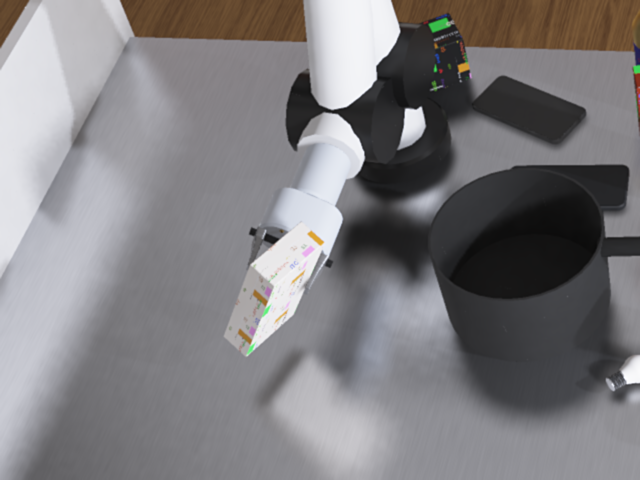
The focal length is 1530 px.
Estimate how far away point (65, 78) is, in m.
2.149
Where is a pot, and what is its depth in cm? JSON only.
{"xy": [523, 258], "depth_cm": 184.3}
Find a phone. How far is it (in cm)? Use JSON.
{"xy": [529, 109], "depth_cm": 200.3}
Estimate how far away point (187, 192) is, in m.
2.059
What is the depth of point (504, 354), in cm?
174.3
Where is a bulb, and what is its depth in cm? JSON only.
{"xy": [626, 373], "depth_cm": 167.4}
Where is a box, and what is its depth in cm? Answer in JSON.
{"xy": [273, 288], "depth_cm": 164.3}
